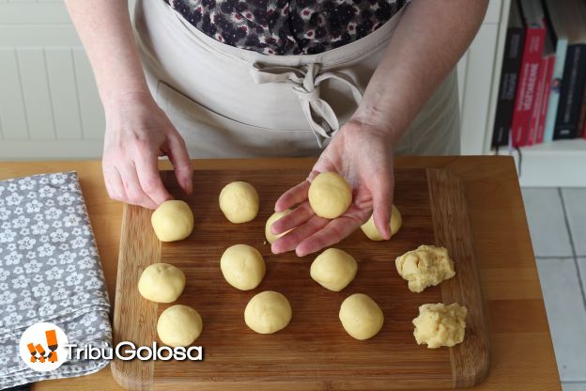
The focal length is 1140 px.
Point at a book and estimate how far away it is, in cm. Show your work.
Pixel: (543, 87)
Endpoints: (535, 143), (545, 8)
Size in the image = √((545 - 535)² + (143 - 8)²) = 135 px
True size ≈ 22.8 cm
Distance = focal length · true size / size in the image = 1140 · 22.8 / 135 = 192.5 cm
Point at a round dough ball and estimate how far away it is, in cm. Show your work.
Pixel: (268, 312)
Endpoints: (244, 320), (290, 305)
Size in the image = √((290 - 244)² + (320 - 305)²) = 48 px
True size ≈ 4.7 cm
Distance = focal length · true size / size in the image = 1140 · 4.7 / 48 = 111.6 cm
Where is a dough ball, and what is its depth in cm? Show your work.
Pixel: (424, 267)
Endpoints: (397, 271), (453, 262)
Size in the image = √((453 - 397)² + (271 - 262)²) = 57 px
True size ≈ 5.7 cm
Distance = focal length · true size / size in the image = 1140 · 5.7 / 57 = 114.0 cm
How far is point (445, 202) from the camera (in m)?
1.246
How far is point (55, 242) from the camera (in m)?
1.200
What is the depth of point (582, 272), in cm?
199.1
